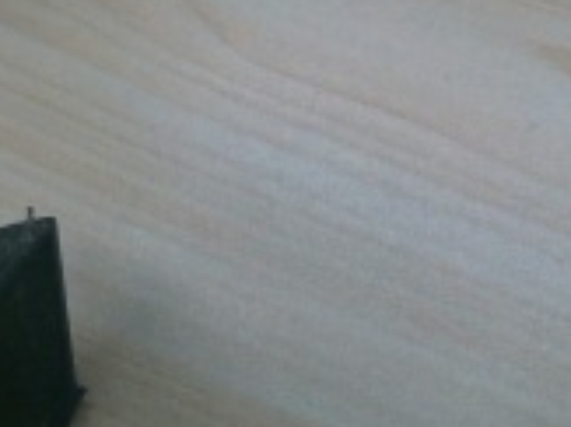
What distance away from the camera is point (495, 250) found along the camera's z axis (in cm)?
10.6

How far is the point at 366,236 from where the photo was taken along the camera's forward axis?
0.109 meters

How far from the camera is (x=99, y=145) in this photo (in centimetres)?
11.9

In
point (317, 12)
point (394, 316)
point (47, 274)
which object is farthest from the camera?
point (317, 12)

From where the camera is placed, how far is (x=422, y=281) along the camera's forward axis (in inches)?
4.14

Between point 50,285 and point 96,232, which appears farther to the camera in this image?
point 96,232

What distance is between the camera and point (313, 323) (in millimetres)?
103

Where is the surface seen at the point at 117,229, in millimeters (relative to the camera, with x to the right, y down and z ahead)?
(-24, 2, 112)

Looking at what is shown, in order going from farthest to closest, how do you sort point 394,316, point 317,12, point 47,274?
point 317,12
point 394,316
point 47,274

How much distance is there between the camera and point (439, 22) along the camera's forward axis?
0.413ft

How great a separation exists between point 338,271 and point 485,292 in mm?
21

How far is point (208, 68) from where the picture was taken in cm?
12.4

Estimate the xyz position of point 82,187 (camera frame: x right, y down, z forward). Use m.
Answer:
(-0.030, -0.004, 0.116)

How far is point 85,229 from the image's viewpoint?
11.2 centimetres

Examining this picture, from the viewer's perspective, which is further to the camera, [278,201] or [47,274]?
[278,201]

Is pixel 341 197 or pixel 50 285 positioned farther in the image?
pixel 341 197

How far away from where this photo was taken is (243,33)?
0.418 ft

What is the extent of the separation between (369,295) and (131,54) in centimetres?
5.7

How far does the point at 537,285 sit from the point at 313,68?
49 millimetres

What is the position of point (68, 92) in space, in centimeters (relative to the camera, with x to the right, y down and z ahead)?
(-3.4, -1.9, 12.4)

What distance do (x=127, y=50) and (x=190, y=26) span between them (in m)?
0.011

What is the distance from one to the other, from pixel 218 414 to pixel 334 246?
0.092 feet

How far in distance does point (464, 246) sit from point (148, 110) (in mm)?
53
